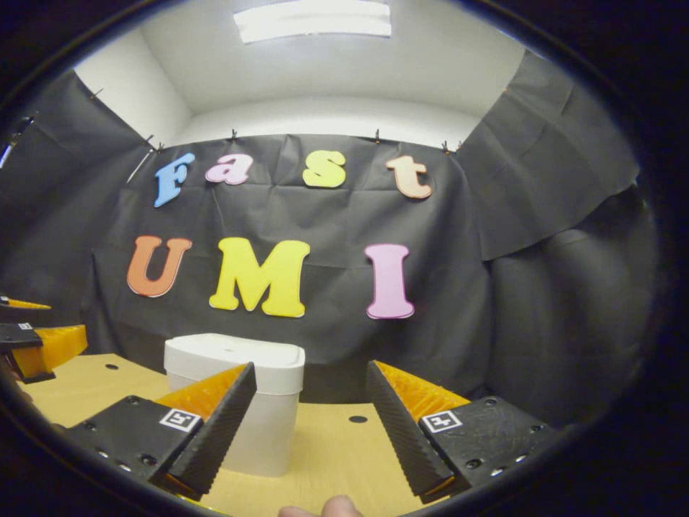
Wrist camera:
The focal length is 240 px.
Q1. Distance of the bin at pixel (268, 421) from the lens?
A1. About 22.0 cm.

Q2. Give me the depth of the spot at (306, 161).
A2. About 101.8 cm.

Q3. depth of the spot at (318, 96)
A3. About 177.9 cm.

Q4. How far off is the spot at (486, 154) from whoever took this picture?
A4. About 75.0 cm.

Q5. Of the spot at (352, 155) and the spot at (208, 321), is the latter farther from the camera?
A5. Nope.

